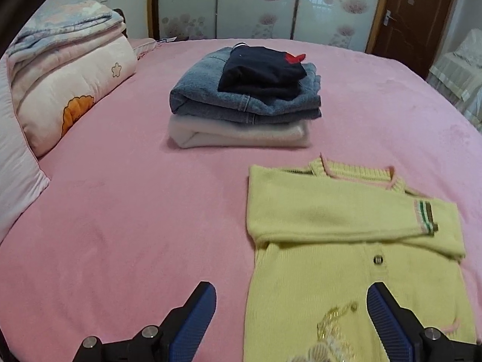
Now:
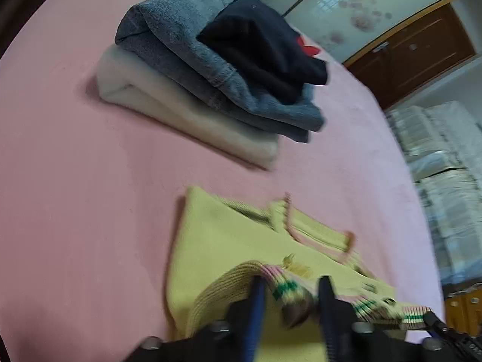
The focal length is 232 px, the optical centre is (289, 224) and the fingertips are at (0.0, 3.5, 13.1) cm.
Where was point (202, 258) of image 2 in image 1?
[267, 201]
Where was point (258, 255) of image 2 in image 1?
[309, 191]
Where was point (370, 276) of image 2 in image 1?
[423, 196]
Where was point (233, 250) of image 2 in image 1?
[288, 192]
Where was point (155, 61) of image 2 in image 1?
[202, 113]
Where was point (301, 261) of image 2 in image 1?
[347, 192]
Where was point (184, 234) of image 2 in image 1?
[251, 192]
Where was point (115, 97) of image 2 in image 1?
[189, 143]
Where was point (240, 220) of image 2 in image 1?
[289, 176]
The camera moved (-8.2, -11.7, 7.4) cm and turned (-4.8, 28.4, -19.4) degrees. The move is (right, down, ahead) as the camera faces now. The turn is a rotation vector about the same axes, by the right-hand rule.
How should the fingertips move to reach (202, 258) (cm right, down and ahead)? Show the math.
Match in image 1: (267, 201)
Lens distortion: small
With the camera's turn undone = (267, 201) rotated by (4.8, -28.4, 19.4) degrees = (150, 145)
Disparity in y = 145 − 258 = -113 px
Pixels from centre = 145 − 224 = -79 px
Depth = (focal length × move down − pixels from centre × move ahead) / disparity = (232 × (-11.7) − (-79) × 7.4) / (-113) = (-2714.4 − (-584.6)) / (-113) = -2129.8 / (-113) = 18.8 cm
Right of the camera ≈ -7.5 cm
Down from the camera ≈ 2.9 cm
From the fingertips = (right, down, depth) − fingertips = (-7.5, 2.9, 18.8) − (0.0, 3.5, 13.1) = (-7.5, -0.6, 5.7) cm
Would closing now pinch that exact spot? no
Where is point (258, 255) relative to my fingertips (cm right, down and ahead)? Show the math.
Match in image 1: (309, 191)
Lens distortion: small
With the camera's turn undone = (309, 191) rotated by (4.8, -28.4, 19.4) degrees = (205, 156)
Disparity in y = 156 − 255 = -99 px
Pixels from centre = 156 − 224 = -68 px
Depth = (focal length × move down − pixels from centre × move ahead) / disparity = (232 × (-11.7) − (-68) × 7.4) / (-99) = (-2714.4 − (-503.2)) / (-99) = -2211.2 / (-99) = 22.3 cm
Right of the camera = (x − centre x) × depth / focal length = (258 − 289) × 22.3 / 232 = -3.0 cm
Down from the camera = (y − centre y) × depth / focal length = (255 − 224) × 22.3 / 232 = 3.0 cm
From the fingertips = (right, down, depth) − fingertips = (-3.0, 3.0, 22.3) − (0.0, 3.5, 13.1) = (-3.0, -0.5, 9.2) cm
Would closing now pinch that exact spot? no
